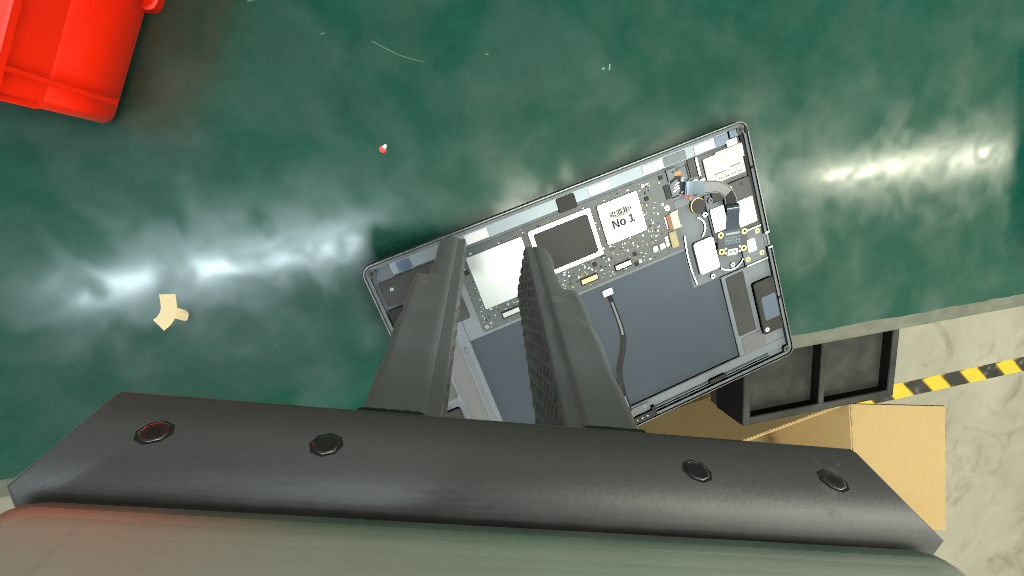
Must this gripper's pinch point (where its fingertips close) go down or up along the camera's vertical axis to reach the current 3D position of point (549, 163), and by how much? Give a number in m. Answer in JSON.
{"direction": "up", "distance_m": 0.065}

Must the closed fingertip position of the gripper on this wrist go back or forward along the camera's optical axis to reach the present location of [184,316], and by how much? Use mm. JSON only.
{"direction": "forward", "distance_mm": 41}

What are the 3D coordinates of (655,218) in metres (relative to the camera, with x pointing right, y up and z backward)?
(0.091, 0.044, -0.291)

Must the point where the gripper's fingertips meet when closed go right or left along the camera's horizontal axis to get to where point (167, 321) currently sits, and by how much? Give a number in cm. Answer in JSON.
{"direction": "left", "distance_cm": 17.8}

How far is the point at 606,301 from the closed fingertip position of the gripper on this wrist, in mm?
116

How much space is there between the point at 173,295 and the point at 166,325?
0.017m

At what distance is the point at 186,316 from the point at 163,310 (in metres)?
0.012

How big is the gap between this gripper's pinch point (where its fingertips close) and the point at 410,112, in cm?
11.0

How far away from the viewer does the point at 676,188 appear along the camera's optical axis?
11.42 inches

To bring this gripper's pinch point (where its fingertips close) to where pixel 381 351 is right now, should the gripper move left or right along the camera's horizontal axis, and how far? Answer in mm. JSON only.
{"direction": "left", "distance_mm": 70}

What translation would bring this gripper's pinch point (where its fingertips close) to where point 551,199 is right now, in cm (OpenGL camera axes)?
(3.2, 4.3, -6.5)

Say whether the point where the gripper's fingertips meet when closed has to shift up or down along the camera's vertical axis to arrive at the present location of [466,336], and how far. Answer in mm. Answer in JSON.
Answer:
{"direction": "down", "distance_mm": 39}

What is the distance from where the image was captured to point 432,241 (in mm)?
263

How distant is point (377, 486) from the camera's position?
63mm

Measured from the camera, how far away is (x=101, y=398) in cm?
24.9

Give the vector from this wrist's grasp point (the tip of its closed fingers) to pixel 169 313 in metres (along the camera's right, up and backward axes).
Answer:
(-0.177, -0.023, -0.040)

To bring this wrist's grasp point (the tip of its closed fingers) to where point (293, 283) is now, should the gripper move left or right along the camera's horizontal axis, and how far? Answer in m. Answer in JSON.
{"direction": "left", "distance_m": 0.114}

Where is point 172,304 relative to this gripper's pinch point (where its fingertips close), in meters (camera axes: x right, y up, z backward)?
(-0.175, -0.018, -0.039)

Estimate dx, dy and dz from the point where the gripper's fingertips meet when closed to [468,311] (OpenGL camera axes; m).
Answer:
(-0.018, -0.024, -0.070)
